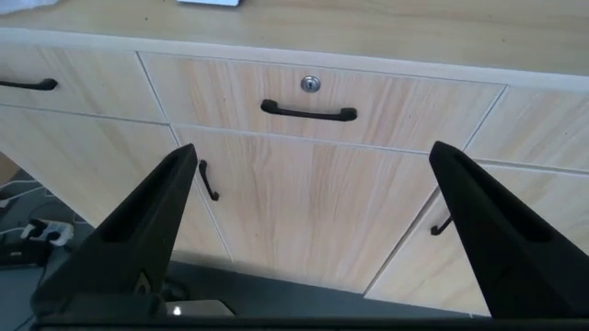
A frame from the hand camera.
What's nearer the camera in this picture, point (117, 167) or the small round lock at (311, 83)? The small round lock at (311, 83)
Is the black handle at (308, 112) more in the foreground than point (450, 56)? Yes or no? No
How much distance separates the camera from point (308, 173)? About 0.539 meters
